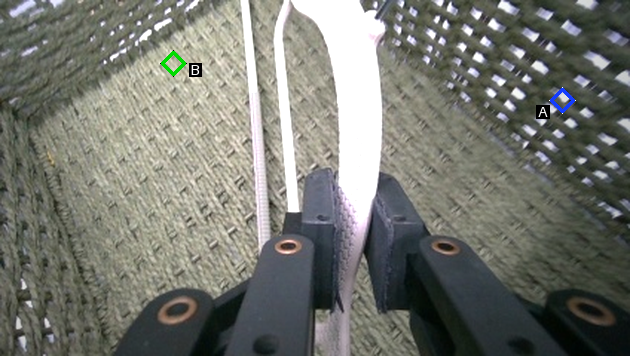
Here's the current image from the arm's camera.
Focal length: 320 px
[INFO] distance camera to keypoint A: 5.8 inches
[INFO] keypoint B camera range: 10.1 inches
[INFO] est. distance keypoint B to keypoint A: 10.2 inches
